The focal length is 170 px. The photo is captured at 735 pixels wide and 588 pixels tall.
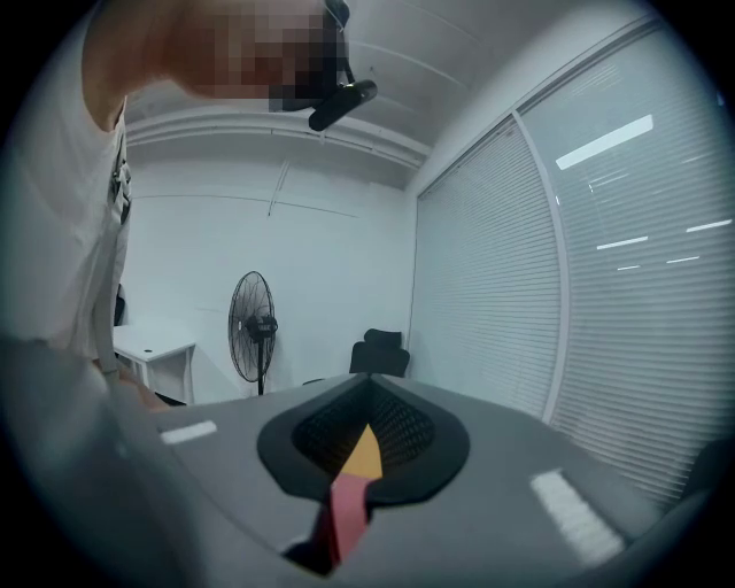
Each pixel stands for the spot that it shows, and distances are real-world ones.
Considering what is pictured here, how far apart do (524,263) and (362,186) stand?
1.69 metres

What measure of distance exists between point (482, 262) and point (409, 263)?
80.7 centimetres

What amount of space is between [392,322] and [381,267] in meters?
0.56

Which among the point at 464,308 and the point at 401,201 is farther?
the point at 401,201

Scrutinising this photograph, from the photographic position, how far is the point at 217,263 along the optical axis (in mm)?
1299

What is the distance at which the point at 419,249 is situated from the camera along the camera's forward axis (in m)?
1.48

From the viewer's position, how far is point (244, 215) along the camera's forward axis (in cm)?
138.6

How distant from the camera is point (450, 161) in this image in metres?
1.06

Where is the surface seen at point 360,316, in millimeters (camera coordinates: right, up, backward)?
(-81, -239, -1626)

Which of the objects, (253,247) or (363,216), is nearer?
(253,247)

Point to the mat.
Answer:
(345, 505)

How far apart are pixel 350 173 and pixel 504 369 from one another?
212.5cm

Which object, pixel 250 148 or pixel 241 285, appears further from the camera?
pixel 250 148

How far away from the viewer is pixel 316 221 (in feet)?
5.16

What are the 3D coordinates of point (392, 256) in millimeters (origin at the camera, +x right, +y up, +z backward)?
(242, 355, -1753)

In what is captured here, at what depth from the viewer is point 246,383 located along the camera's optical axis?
4.242 feet

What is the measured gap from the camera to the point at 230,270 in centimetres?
133.3

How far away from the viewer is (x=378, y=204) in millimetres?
1758
